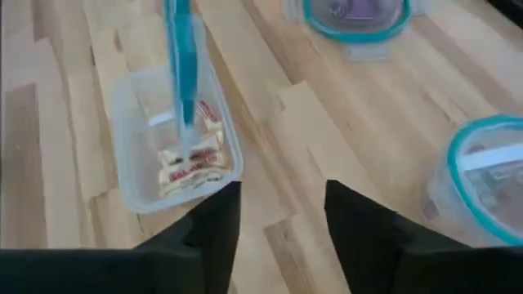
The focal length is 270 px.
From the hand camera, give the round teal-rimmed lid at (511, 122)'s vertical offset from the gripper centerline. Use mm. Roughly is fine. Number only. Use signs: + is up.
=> 1
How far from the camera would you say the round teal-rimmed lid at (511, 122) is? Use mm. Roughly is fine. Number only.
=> 208
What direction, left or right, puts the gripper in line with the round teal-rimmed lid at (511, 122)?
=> right
